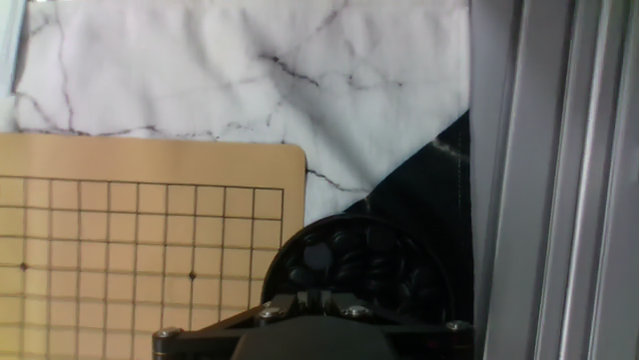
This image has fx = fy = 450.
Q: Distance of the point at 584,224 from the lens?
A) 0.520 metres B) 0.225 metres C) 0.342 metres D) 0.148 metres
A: C
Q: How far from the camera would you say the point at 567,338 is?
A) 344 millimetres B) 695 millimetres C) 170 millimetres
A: A
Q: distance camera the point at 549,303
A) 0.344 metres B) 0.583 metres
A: A
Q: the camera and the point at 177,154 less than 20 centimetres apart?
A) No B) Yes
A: A
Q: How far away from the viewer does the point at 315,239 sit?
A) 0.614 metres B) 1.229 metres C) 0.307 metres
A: C
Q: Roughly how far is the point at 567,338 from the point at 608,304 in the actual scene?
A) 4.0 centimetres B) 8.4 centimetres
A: A
